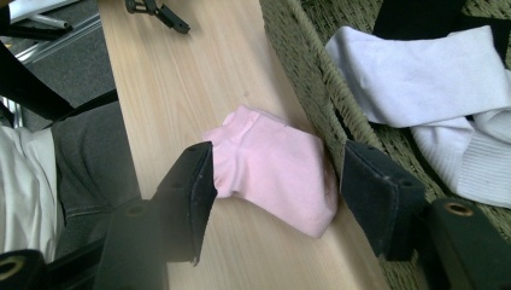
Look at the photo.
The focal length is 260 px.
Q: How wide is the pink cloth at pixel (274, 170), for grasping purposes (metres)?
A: Looks like 0.075 metres.
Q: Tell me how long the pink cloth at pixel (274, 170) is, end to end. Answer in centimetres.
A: around 14.6 centimetres
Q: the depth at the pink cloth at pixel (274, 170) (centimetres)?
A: Looks like 23.9 centimetres.
